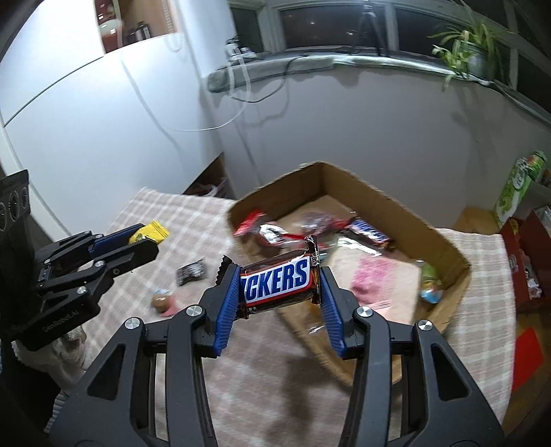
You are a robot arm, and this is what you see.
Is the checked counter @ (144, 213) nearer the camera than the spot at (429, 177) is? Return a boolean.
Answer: True
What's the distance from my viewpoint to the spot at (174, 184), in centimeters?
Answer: It's roughly 62.1 centimeters from the lens.
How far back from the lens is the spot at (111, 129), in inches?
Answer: I'd say 14.7 inches.
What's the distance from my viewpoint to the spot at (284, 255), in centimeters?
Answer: About 12.3 centimeters.
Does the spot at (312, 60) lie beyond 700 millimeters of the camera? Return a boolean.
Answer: False
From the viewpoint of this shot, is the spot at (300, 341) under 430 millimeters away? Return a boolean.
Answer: True
